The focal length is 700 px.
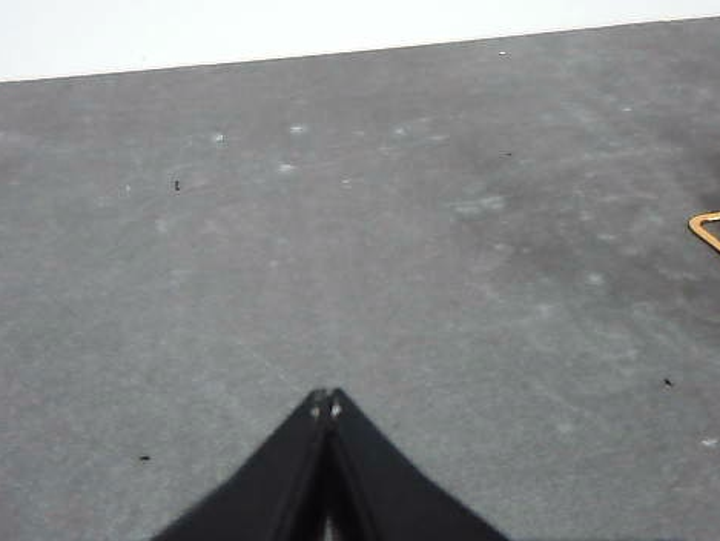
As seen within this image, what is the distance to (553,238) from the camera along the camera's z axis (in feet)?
1.315

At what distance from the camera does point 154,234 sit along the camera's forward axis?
0.419 m

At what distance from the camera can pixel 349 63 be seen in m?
0.685

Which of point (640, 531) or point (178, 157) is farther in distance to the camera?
point (178, 157)

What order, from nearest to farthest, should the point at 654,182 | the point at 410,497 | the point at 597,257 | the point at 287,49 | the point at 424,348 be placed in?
the point at 410,497, the point at 424,348, the point at 597,257, the point at 654,182, the point at 287,49

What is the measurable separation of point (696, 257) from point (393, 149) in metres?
0.218

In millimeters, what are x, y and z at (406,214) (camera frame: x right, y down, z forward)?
(28, -34, 428)

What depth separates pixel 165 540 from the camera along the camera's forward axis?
3.16 inches

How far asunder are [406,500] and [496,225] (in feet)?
1.110

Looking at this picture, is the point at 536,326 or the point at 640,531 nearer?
the point at 640,531

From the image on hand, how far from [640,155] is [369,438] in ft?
1.430

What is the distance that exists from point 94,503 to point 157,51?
545 mm

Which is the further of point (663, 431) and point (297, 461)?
point (663, 431)

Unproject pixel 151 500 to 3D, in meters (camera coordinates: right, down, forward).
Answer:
(-0.077, 0.085, 0.256)

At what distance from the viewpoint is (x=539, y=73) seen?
635 millimetres

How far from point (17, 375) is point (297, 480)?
0.873 ft

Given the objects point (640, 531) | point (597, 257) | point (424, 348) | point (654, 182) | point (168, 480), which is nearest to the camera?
point (640, 531)

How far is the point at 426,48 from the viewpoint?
71.2 cm

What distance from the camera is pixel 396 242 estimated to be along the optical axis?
0.402 metres

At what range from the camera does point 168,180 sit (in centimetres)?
48.1

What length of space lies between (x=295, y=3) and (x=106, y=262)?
0.404 meters

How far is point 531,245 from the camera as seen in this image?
0.395 meters

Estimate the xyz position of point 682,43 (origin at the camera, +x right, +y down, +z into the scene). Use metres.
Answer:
(0.308, -0.217, 0.687)
